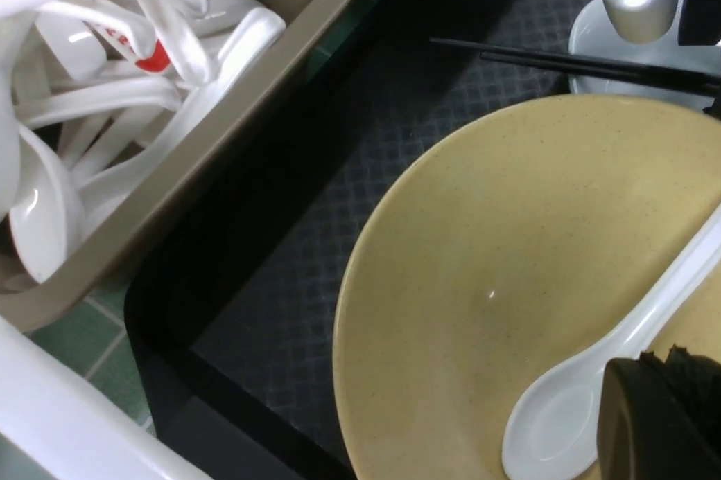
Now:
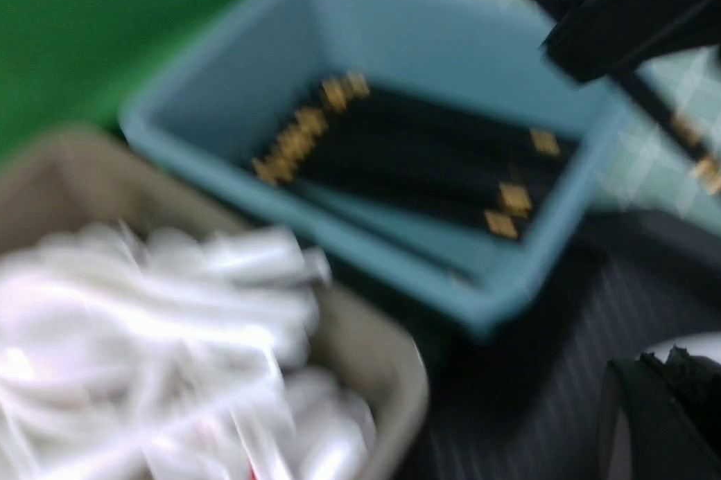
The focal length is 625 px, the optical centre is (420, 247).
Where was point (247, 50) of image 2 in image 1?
out of view
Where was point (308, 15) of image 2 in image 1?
out of view
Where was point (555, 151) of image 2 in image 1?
out of view
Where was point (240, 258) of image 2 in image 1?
out of view
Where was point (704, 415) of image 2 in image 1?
on the gripper
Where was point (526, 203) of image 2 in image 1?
out of view
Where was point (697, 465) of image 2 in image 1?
on the gripper
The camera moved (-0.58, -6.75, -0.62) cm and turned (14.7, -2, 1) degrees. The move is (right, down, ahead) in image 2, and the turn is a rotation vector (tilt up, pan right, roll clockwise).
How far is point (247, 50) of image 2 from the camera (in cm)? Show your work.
Match in image 1: out of view, so can't triangulate
Depth ≈ 51.0 cm
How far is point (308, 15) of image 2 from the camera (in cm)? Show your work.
Match in image 1: out of view, so can't triangulate
Depth ≈ 55.7 cm
